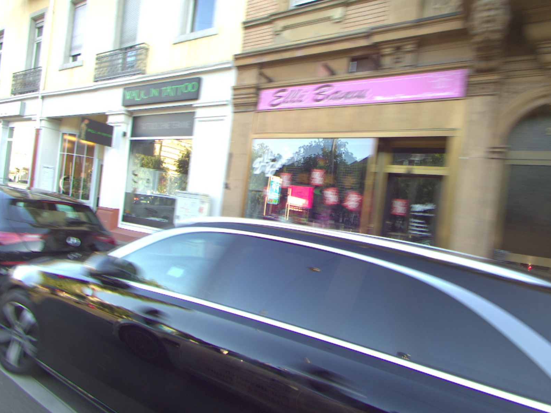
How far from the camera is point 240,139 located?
7468 millimetres

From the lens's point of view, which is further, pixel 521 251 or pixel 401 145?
pixel 401 145

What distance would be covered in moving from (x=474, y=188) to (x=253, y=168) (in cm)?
424

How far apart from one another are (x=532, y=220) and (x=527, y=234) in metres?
0.22

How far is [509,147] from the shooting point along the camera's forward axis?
5149mm

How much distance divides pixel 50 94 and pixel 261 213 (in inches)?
374

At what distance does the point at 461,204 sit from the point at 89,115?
10876mm

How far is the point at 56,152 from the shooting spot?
1277cm

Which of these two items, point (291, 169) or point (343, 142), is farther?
point (291, 169)

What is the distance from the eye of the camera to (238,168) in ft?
24.4

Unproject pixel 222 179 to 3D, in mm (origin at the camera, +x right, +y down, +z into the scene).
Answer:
(-1193, -595, 7715)

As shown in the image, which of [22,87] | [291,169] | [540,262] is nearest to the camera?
[540,262]

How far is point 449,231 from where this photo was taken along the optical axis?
5.17 m

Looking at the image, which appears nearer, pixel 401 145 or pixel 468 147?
pixel 468 147

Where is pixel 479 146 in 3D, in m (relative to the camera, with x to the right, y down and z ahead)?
(3.02, -0.85, 5.05)

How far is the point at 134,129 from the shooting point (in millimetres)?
9902

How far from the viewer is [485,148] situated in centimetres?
500

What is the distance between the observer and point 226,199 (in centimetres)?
754

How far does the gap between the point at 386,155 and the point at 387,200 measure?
831 millimetres

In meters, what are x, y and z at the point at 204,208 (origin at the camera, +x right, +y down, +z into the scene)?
(-1.61, 0.05, 7.60)

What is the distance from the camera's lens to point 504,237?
514 cm

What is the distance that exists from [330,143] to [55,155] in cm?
1104

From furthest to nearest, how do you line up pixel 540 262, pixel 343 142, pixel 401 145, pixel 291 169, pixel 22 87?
1. pixel 22 87
2. pixel 291 169
3. pixel 343 142
4. pixel 401 145
5. pixel 540 262
